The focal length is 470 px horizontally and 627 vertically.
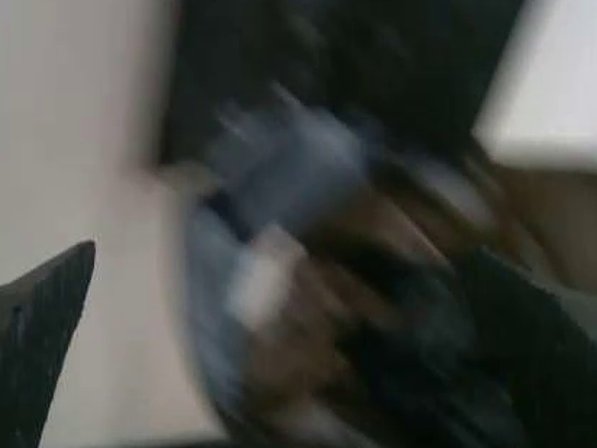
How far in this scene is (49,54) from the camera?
11.21 inches

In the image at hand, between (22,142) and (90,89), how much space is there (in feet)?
0.173

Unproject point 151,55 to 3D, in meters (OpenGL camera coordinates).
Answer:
(-0.104, 0.088, -0.322)

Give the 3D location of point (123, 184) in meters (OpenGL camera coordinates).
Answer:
(-0.134, 0.022, -0.345)

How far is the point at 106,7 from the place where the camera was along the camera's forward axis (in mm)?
294

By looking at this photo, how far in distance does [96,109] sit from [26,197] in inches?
2.69

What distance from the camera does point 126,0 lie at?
0.299m

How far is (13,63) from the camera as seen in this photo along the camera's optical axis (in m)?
0.275

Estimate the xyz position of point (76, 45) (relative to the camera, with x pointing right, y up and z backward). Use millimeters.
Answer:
(-144, 87, -292)

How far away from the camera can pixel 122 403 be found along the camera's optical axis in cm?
43.3

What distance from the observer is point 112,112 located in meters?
0.321

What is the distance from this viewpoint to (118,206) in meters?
0.349

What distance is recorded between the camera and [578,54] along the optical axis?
1.815 feet

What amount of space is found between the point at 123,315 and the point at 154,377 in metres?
0.076

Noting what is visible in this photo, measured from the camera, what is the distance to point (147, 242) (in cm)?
37.6
